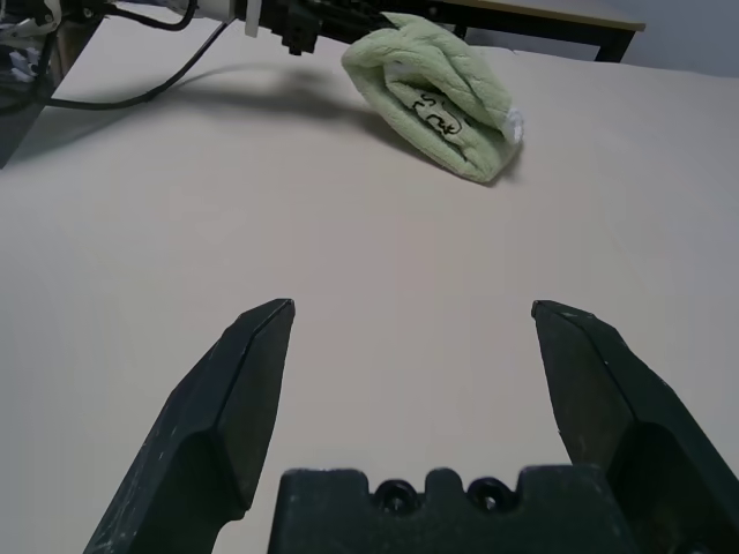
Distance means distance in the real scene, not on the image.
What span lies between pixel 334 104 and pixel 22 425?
0.355 metres

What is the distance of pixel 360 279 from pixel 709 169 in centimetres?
46.3

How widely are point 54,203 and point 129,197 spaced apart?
0.040m

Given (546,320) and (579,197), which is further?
(579,197)

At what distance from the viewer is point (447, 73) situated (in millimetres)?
356

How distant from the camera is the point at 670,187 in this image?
43.5 cm

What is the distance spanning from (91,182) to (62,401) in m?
0.159

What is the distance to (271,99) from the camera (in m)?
0.414

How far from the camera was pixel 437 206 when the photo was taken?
1.081 feet

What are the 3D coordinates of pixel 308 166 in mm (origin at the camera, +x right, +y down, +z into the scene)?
(-40, -85, 342)

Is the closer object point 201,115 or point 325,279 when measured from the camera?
point 325,279

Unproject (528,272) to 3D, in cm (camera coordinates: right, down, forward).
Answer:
(10.8, -0.4, 29.3)

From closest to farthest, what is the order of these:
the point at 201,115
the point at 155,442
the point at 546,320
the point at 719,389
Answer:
the point at 155,442 → the point at 546,320 → the point at 719,389 → the point at 201,115

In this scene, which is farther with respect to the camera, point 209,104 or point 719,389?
point 209,104

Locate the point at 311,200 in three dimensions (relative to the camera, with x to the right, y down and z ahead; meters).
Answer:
(-0.034, -0.054, 0.310)

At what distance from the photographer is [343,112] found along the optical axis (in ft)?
1.374

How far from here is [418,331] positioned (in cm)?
23.9

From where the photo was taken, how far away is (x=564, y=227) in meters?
0.344

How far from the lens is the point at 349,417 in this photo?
19.8 centimetres

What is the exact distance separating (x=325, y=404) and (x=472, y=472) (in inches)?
2.72

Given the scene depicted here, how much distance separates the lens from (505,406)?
0.710 ft

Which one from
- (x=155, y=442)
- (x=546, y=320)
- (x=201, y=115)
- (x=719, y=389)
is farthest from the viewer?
(x=201, y=115)

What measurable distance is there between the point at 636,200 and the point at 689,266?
88mm
